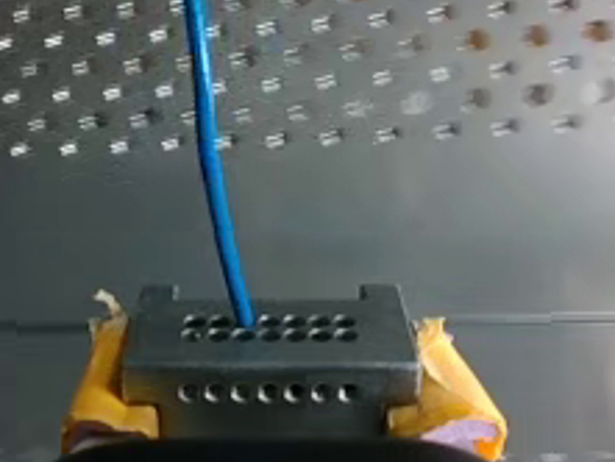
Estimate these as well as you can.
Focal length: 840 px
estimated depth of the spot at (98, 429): 12 cm
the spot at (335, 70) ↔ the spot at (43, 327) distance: 15 cm
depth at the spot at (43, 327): 33 cm
